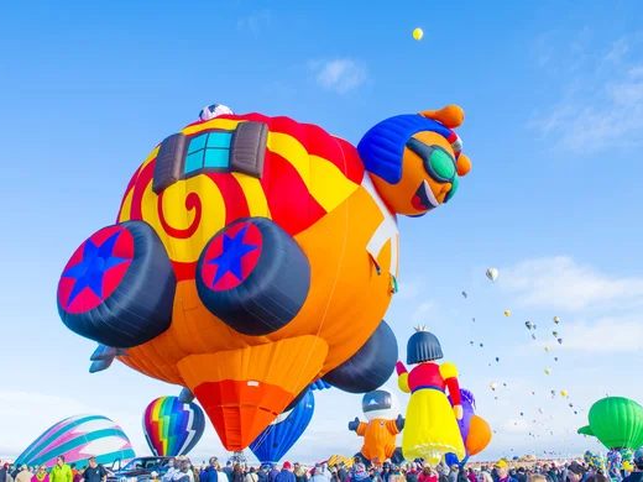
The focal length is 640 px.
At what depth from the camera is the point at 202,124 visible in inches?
393

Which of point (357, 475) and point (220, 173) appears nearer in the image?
point (357, 475)

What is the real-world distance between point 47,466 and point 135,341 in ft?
33.7

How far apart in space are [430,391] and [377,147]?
6.46 meters

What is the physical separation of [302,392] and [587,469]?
5.60 meters

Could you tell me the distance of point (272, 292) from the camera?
7838 millimetres

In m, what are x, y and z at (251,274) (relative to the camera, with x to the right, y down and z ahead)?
(-0.85, 0.41, 7.83)

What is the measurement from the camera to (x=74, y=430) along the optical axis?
1699 centimetres

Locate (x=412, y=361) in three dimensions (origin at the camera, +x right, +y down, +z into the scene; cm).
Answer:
(216, 287, 1523)

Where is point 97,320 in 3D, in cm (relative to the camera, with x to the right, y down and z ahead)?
(-289, 103, 830)

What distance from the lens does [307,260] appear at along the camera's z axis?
8.46 meters

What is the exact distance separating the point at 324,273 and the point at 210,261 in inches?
64.8

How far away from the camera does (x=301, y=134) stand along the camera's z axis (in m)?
9.72

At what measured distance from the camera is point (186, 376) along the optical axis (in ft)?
30.8

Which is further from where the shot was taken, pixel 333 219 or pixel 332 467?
pixel 332 467

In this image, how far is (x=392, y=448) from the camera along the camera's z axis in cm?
1948

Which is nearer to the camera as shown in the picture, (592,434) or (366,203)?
(366,203)

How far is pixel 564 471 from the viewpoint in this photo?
1268 centimetres

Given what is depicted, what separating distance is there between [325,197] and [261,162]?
1023 mm

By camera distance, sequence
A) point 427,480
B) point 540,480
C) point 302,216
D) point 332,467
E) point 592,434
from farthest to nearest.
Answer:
point 592,434 > point 332,467 > point 302,216 > point 427,480 > point 540,480

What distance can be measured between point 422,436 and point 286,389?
4.97m

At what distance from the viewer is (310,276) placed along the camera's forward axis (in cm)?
862

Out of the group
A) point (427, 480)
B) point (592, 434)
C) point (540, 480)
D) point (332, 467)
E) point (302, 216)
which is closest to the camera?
point (540, 480)
